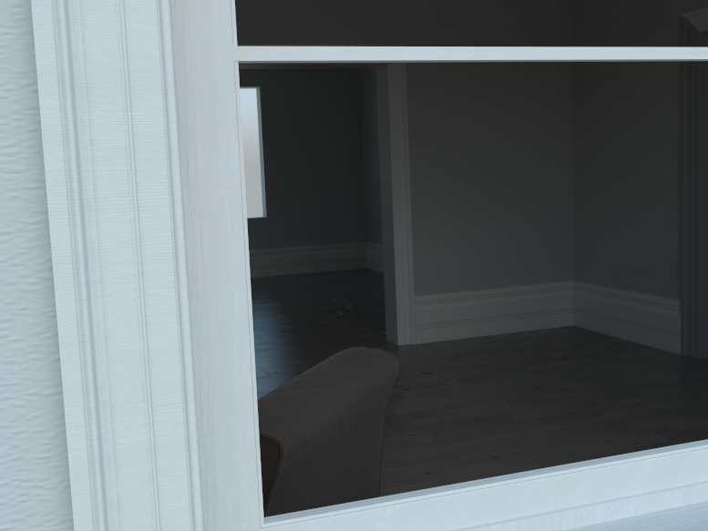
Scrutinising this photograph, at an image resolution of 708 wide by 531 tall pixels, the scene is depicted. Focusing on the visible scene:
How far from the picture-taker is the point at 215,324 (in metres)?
1.00

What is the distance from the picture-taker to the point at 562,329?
6414mm

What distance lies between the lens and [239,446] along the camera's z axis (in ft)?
3.35

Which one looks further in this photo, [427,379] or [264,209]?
[264,209]

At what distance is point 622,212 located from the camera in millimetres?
5932

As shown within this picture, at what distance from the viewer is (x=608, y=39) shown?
5922mm

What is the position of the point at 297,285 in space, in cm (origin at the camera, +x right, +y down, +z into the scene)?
(-67, 24, 950)

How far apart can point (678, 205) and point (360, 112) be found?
19.4ft

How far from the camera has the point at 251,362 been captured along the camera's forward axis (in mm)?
1016

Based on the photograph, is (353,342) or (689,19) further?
(353,342)

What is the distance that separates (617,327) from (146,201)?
18.6 feet

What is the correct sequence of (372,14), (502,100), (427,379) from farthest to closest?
(502,100), (372,14), (427,379)

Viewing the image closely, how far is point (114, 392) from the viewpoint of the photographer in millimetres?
810

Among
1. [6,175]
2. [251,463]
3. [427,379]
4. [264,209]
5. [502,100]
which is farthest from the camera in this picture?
[264,209]

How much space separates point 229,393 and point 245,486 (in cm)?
12

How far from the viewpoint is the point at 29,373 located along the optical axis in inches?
31.3

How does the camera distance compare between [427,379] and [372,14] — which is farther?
[372,14]

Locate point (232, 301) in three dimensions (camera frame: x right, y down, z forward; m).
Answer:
(-0.15, 0.04, 1.00)

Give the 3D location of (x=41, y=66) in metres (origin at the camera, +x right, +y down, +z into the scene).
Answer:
(-0.29, -0.19, 0.74)

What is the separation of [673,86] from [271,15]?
2.71m

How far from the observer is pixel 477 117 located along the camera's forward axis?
20.1ft

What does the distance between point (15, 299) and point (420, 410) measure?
378 cm

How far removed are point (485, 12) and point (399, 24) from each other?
2.30ft
